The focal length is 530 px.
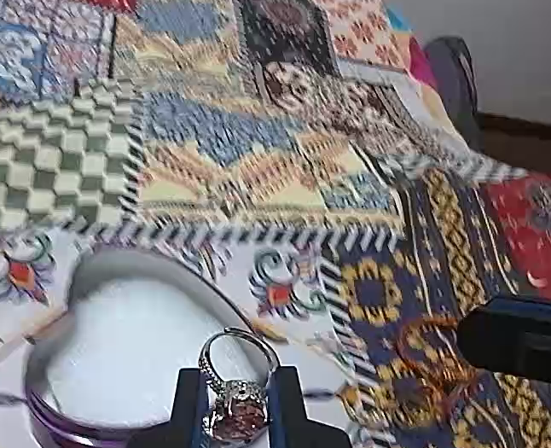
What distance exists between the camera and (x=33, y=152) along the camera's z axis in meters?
0.294

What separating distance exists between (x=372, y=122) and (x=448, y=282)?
377 millimetres

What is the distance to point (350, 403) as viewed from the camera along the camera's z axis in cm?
24.2

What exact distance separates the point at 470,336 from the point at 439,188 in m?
0.251

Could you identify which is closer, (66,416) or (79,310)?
(66,416)

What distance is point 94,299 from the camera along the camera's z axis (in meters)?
0.226

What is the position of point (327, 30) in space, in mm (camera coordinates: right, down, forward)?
(81, -296, 762)

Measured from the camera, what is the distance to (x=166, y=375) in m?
0.202

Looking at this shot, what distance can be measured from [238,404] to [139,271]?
0.443ft

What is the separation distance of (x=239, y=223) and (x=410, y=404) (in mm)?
139

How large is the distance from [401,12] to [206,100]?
4.576 feet

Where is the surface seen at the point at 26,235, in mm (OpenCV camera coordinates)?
(-134, 5, 259)

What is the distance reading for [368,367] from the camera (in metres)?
0.260

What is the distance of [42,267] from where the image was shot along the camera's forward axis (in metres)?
0.248

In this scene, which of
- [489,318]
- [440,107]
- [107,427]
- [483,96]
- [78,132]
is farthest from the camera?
[483,96]

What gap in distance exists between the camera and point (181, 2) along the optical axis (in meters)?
0.699

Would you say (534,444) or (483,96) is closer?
(534,444)

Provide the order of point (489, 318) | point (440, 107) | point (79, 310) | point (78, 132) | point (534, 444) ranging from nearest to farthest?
point (489, 318)
point (79, 310)
point (534, 444)
point (78, 132)
point (440, 107)

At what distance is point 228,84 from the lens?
63.2cm

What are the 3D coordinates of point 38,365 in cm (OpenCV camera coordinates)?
(-9.1, 5.4, 18.3)

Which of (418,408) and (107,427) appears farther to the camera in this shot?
(418,408)

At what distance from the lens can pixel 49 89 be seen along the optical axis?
1.739 ft

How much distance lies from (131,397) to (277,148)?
213mm
